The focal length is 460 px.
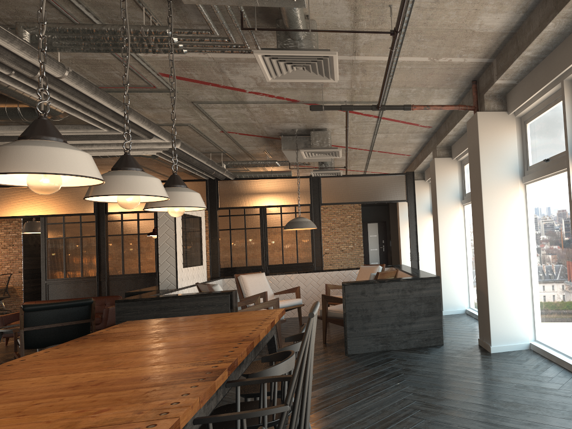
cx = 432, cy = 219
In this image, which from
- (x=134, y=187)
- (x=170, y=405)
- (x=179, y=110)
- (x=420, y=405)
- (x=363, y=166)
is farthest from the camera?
(x=363, y=166)

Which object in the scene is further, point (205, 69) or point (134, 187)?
point (205, 69)

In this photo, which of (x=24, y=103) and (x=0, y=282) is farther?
(x=0, y=282)

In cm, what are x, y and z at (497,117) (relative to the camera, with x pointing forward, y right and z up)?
(524, 72, 115)

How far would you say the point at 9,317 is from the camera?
7.48 m

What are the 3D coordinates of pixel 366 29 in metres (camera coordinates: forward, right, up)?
(3.99, -0.58, 1.63)

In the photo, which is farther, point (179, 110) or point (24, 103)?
point (179, 110)

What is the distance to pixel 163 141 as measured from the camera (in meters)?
5.84

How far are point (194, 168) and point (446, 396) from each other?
630cm

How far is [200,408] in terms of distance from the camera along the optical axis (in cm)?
153

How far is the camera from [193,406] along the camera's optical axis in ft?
4.84

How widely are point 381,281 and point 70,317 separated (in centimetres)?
394

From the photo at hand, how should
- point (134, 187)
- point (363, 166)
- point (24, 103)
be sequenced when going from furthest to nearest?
point (363, 166) > point (24, 103) > point (134, 187)

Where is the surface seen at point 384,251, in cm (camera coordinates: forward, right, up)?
(1696, -178, -116)

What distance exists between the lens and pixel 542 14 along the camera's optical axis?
3680mm

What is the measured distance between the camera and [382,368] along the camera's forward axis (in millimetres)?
4706

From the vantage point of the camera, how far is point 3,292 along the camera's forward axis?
12491 mm

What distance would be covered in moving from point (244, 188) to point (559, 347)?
7078mm

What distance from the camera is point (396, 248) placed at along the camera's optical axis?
52.9 feet

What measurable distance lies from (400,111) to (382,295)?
264 centimetres

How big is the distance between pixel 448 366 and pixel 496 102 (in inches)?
115

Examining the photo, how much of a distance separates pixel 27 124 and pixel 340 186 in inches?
194

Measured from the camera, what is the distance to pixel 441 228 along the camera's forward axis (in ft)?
25.9
